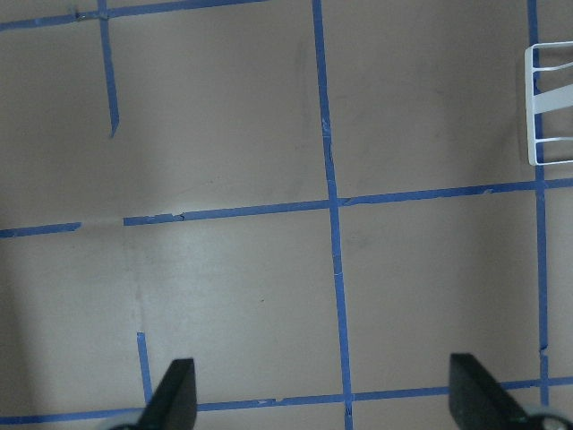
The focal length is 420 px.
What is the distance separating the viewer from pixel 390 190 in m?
0.486

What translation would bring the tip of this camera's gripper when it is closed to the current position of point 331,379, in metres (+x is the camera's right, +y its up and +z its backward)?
(0.042, -0.144, -0.352)

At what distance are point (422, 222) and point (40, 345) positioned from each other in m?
0.492

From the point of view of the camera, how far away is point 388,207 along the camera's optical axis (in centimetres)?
48.8

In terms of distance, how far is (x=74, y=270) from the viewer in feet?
1.664

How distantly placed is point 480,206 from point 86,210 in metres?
0.466

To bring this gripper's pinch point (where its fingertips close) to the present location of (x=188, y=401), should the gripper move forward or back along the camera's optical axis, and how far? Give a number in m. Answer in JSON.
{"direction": "back", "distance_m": 0.024}

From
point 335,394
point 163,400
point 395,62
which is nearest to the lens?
point 163,400

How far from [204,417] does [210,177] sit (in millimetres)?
300

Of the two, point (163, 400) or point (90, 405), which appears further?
point (90, 405)

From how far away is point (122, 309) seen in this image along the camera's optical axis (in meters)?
0.511

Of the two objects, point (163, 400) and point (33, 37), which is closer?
point (163, 400)

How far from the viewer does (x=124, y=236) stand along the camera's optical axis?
1.644 ft

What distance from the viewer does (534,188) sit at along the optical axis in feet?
1.577

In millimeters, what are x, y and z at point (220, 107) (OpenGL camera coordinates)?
(-78, 125, -482)

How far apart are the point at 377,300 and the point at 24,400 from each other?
0.464 metres

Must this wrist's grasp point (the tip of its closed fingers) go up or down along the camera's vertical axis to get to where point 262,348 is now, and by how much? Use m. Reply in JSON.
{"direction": "down", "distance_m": 0.105}

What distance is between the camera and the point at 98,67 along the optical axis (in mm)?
481

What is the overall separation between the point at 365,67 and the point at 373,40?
0.031m

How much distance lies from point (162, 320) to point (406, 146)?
35.8 cm

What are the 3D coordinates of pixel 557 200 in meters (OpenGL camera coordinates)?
(0.312, 0.017, -0.481)

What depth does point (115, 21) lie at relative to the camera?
475 millimetres

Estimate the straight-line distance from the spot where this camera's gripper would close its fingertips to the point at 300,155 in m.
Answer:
0.349

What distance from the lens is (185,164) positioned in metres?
0.490

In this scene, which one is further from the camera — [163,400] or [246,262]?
[246,262]

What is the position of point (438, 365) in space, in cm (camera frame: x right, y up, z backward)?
(18.2, -18.2, -50.6)

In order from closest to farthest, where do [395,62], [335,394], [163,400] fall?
[163,400] < [395,62] < [335,394]
